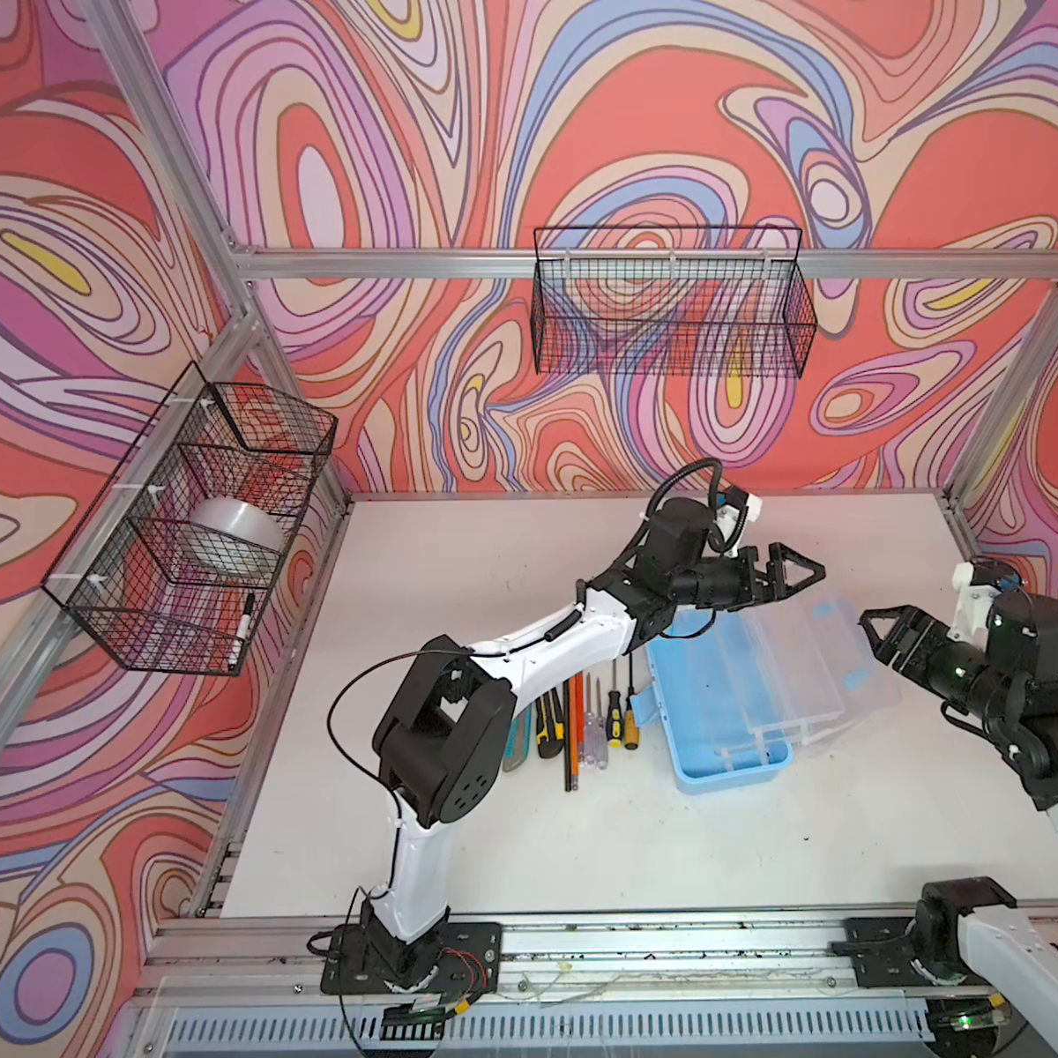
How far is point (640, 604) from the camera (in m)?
0.659
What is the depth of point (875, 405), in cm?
114.3
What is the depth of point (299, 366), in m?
1.051
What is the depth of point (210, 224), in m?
0.859
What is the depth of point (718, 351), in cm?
105.8
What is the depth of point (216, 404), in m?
0.850
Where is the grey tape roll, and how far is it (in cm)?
(227, 537), 70.7 cm
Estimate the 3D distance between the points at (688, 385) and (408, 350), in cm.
46.7
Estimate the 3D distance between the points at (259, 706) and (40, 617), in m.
0.431
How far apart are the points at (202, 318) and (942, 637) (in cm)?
100.8
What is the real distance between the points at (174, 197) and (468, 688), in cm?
77.2
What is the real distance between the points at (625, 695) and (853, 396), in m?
0.653
